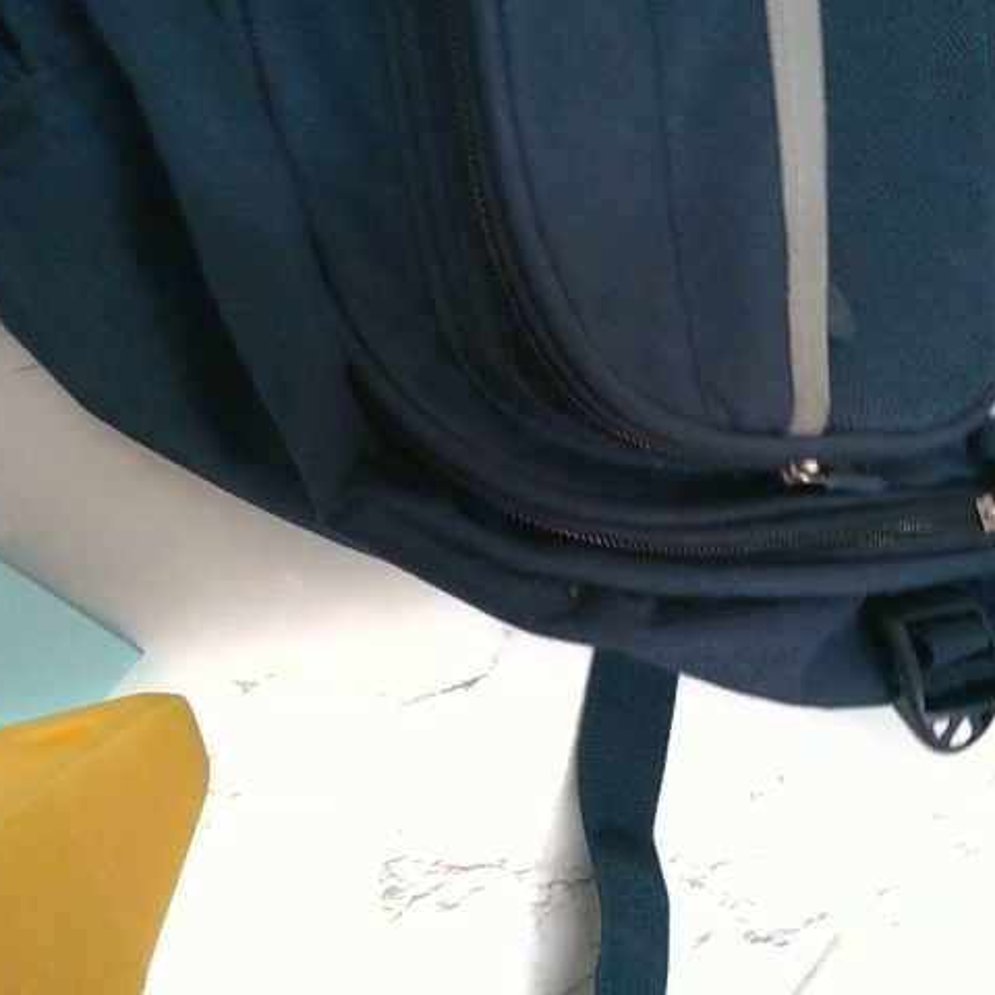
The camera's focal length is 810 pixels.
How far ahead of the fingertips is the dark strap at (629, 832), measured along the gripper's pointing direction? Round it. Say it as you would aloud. Five centimetres
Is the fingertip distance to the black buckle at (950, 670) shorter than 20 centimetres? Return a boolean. True
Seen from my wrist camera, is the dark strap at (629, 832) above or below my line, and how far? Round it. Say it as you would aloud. Eight centimetres down
